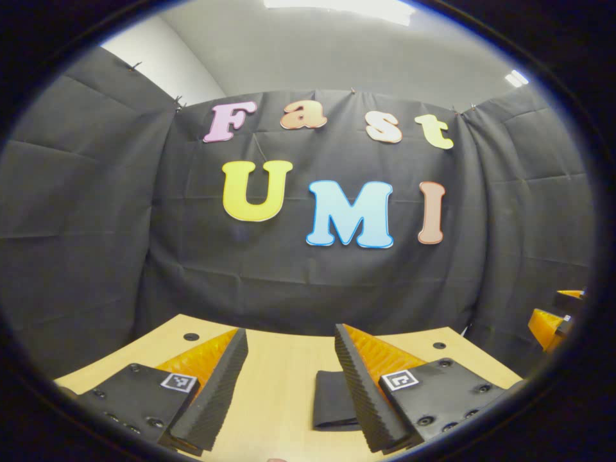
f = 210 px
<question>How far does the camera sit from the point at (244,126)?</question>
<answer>1100 mm</answer>
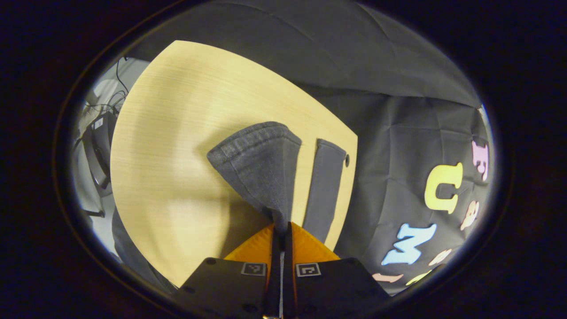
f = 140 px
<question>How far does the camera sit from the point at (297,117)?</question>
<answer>317 mm</answer>
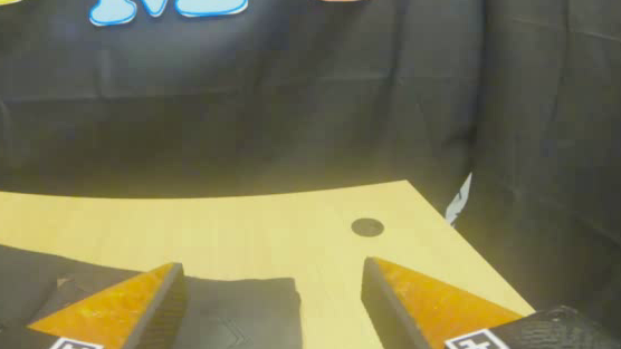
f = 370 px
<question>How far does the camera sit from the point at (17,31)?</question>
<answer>519 mm</answer>
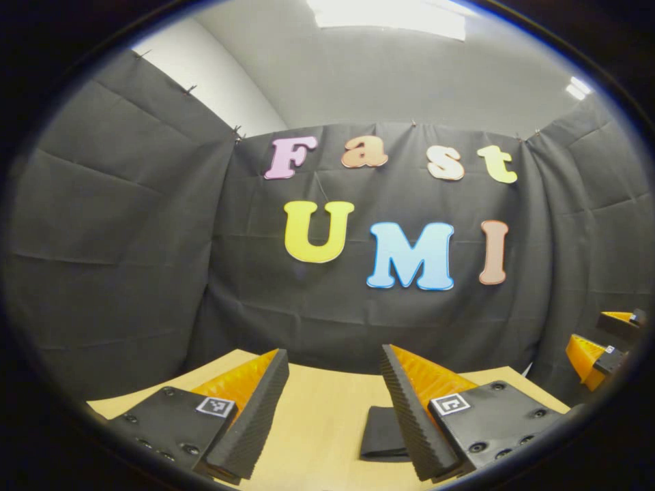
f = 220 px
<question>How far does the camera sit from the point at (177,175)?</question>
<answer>1045 mm</answer>
